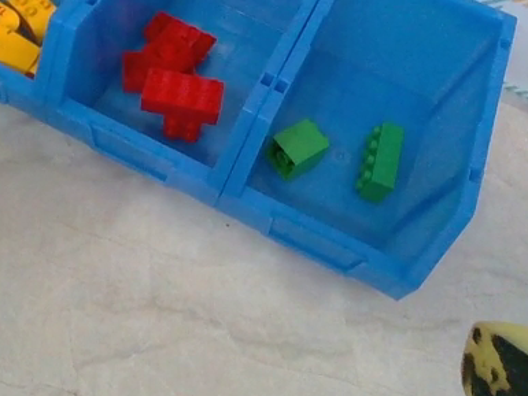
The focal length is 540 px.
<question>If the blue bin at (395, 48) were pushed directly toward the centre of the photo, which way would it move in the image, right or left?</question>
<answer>Left</answer>
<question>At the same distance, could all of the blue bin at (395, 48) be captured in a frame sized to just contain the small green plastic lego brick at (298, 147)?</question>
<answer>No</answer>
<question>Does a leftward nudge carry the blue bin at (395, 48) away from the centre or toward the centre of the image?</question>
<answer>Toward the centre</answer>
